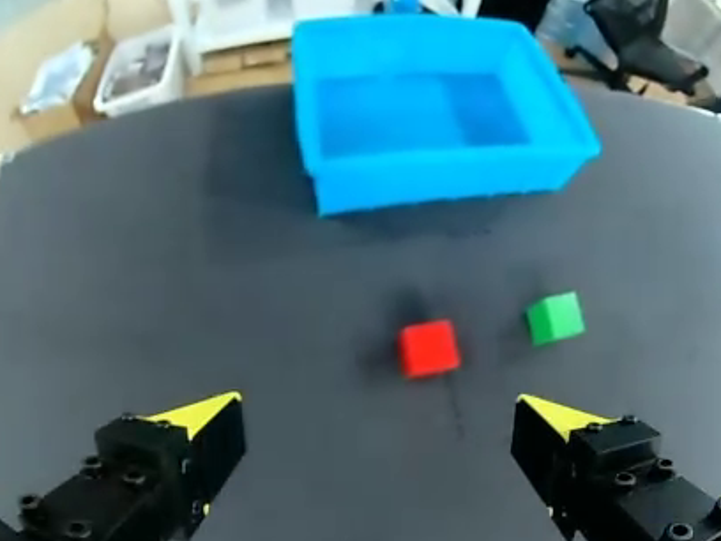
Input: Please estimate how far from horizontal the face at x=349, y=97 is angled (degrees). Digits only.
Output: 3
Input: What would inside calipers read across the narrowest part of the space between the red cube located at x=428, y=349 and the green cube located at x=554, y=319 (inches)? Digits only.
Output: 2.7
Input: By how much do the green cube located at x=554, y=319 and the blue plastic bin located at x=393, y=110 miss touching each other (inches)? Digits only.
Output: 3.6
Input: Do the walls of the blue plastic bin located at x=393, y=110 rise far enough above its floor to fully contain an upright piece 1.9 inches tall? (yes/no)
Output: yes
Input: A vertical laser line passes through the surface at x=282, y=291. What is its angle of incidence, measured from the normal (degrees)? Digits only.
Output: 0
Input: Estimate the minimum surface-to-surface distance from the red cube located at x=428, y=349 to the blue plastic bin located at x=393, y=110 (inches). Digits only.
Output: 3.7
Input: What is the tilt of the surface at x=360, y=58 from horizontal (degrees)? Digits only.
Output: 85
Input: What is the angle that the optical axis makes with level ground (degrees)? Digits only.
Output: 70
